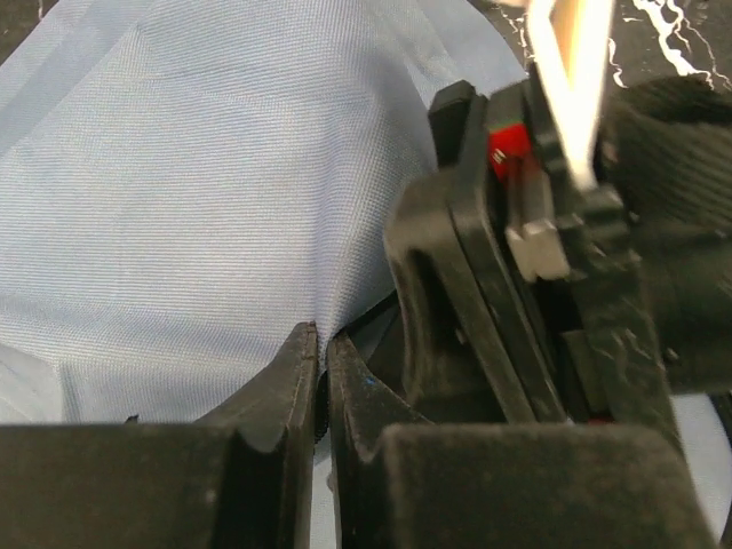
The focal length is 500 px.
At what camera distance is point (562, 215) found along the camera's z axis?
0.09m

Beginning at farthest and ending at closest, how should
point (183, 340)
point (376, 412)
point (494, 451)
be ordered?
point (183, 340) → point (376, 412) → point (494, 451)

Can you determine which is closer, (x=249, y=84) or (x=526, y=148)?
(x=526, y=148)

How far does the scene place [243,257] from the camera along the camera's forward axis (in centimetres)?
15.5

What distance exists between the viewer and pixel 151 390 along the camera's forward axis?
0.16 m

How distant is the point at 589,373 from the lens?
0.10 metres

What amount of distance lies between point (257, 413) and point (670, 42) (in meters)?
0.38

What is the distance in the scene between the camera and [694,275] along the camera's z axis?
0.318 ft

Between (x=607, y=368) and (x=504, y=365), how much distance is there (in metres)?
0.02

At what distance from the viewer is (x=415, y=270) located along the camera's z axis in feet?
0.31

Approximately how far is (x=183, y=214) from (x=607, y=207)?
12.4cm

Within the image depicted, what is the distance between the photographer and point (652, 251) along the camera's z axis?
3.86 inches

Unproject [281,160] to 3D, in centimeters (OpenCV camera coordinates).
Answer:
(-2.7, -3.6, 15.5)

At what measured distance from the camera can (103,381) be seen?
159mm

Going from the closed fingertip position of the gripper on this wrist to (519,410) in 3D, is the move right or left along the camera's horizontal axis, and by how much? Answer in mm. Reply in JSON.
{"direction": "right", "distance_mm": 46}

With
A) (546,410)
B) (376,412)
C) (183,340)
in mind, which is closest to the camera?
(376,412)

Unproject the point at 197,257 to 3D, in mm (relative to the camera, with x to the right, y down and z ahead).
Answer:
(-55, -5, 156)

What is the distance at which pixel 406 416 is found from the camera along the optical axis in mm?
83

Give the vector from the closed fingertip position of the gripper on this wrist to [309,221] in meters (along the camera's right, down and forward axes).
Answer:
(-0.004, -0.036, 0.004)

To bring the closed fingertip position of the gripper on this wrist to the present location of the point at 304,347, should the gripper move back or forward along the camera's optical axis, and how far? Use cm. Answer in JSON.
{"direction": "back", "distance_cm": 2.5}

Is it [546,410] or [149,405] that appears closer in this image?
[546,410]

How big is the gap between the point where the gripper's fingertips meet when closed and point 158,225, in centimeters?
6.6

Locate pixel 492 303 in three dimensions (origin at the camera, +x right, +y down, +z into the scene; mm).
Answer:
(23, 5, 94)

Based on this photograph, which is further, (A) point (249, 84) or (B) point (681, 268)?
(A) point (249, 84)

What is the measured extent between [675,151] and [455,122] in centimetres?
4.9

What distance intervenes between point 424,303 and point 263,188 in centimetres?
7.9

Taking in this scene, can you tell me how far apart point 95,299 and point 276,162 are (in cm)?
7.6
